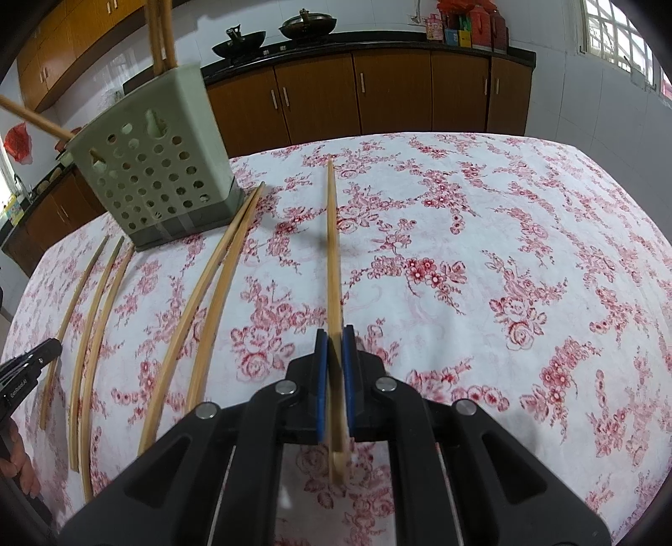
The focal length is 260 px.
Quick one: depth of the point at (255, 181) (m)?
about 0.256 metres
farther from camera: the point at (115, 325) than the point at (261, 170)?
no
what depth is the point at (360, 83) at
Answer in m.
about 1.019 metres
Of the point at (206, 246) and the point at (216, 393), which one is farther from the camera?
the point at (206, 246)
